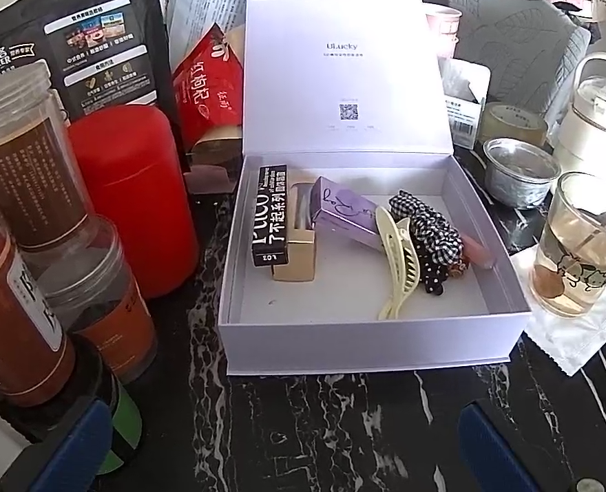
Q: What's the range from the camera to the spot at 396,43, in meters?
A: 0.452
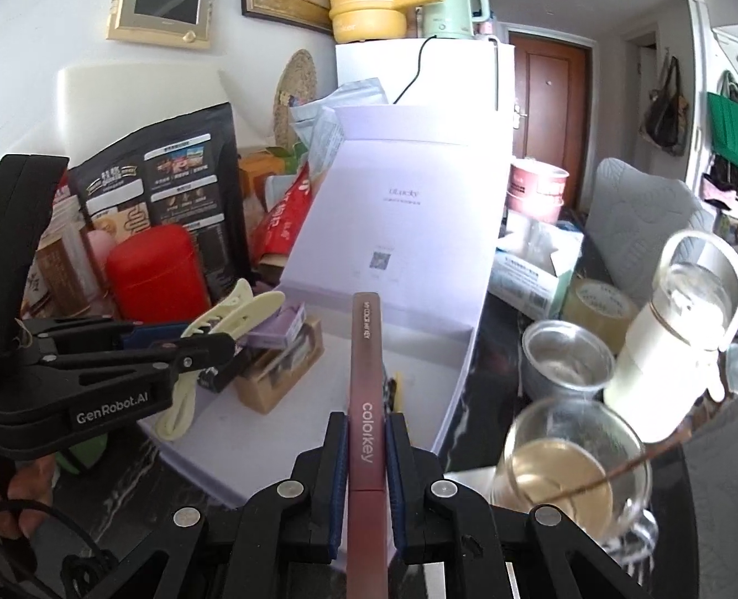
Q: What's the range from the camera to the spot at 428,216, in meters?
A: 0.354
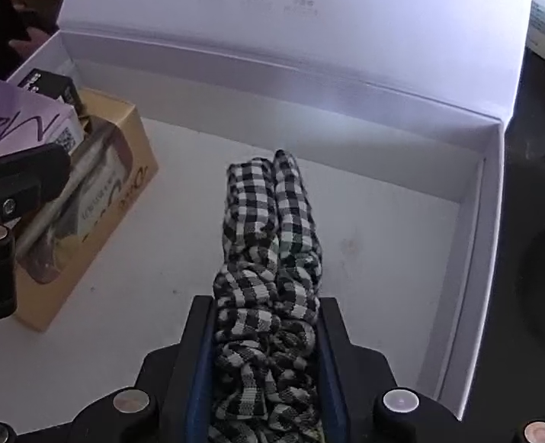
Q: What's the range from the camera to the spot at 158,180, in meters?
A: 0.224
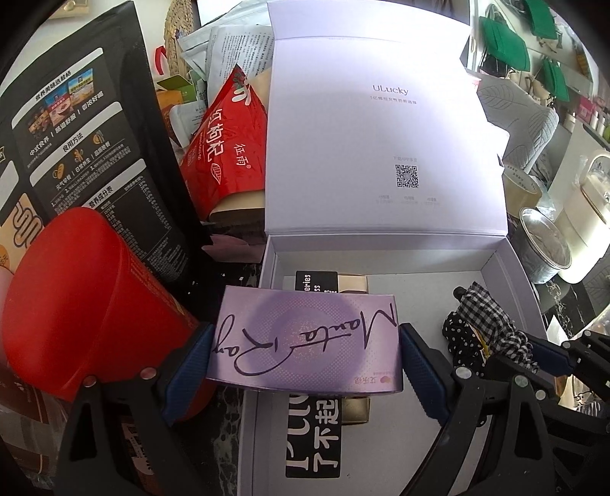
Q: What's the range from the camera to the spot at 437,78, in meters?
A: 0.158
